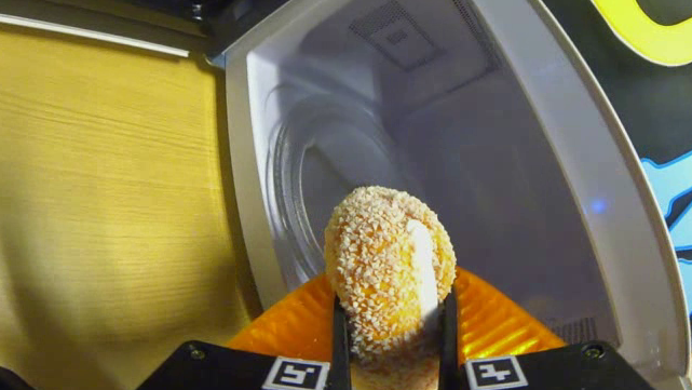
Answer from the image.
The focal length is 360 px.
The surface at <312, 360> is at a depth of 3 inches.
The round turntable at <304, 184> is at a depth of 10 inches.
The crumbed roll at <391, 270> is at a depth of 4 inches.
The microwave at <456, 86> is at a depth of 15 inches.
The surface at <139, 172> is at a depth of 7 inches.
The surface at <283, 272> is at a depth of 8 inches.
